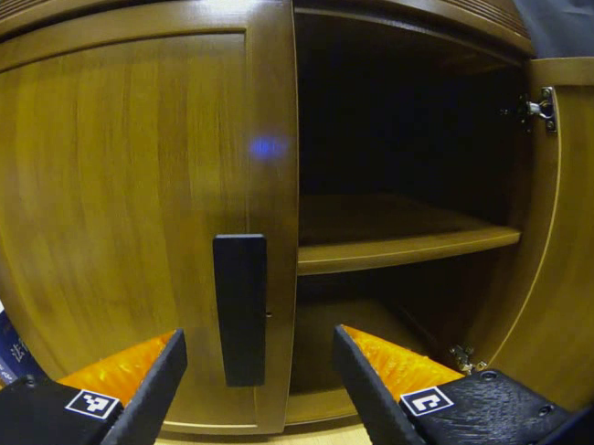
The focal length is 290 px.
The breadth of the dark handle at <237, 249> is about 3.3 cm.
